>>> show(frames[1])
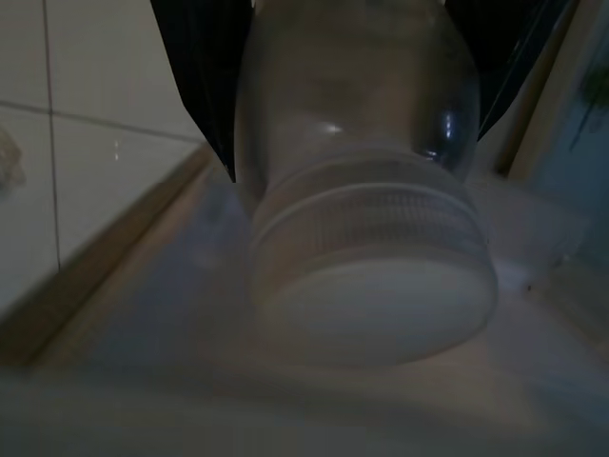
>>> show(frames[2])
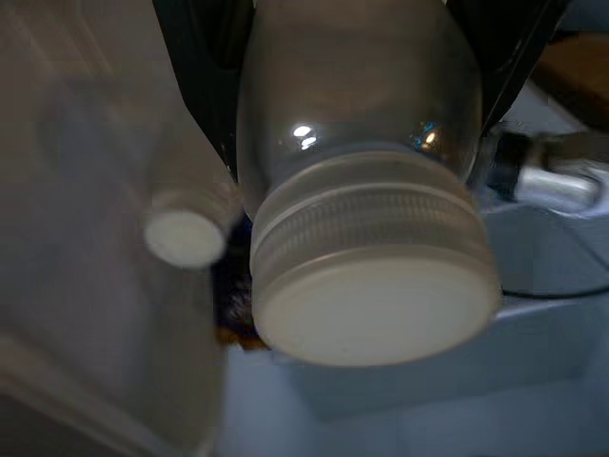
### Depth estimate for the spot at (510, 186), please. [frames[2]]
33 cm

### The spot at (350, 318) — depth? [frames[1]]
6 cm

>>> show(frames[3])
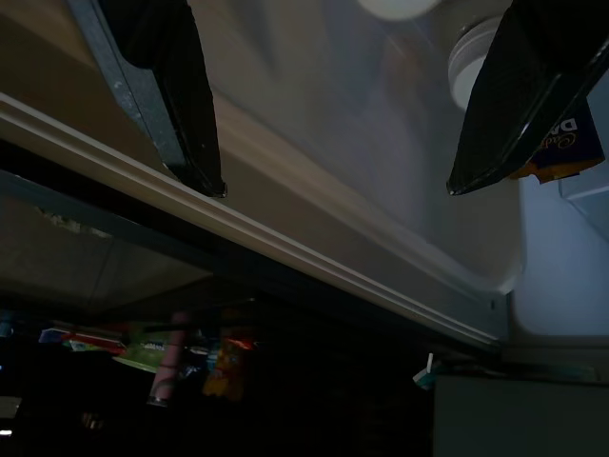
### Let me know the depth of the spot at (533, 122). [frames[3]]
7 cm

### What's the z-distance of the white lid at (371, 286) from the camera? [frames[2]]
6 cm

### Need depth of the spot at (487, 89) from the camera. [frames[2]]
7 cm

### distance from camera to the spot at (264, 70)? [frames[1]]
7 cm

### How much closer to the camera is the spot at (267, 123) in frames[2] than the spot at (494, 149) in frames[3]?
2 cm

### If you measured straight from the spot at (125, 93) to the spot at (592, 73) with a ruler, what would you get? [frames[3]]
8 cm

